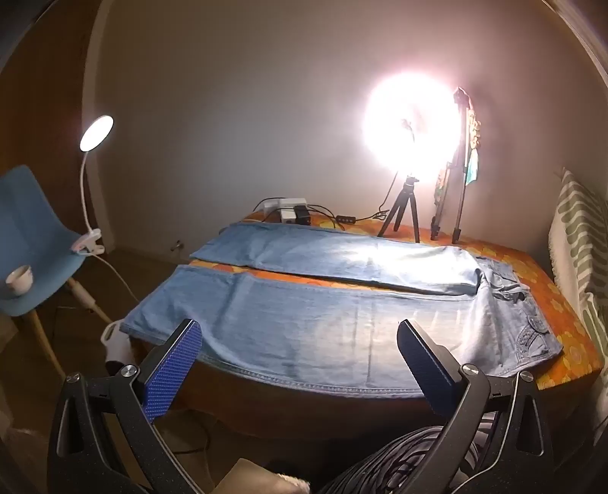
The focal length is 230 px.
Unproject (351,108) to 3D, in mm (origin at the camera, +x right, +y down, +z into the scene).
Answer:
(157, -428, 596)

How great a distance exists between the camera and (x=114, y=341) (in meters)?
0.430

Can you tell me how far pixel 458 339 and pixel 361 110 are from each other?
0.637 metres

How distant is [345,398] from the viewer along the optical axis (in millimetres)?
241

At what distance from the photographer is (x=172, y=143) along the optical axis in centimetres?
81.0

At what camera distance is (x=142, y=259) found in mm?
1215

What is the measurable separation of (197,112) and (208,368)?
2.810ft

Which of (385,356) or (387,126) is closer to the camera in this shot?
(385,356)

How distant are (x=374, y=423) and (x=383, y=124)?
69.3 centimetres

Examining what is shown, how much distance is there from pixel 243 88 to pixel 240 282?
0.642 meters

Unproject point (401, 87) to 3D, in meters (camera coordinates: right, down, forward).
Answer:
(0.295, -0.470, 0.505)

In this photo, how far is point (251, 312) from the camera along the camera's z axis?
37.6 centimetres

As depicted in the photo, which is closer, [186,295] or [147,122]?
[186,295]

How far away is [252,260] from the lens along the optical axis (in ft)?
1.718

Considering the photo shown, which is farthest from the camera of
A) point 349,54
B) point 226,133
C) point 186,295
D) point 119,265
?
point 119,265

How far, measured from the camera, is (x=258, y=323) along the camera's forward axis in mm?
354

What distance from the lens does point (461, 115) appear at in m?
0.426

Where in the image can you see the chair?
(30,236)
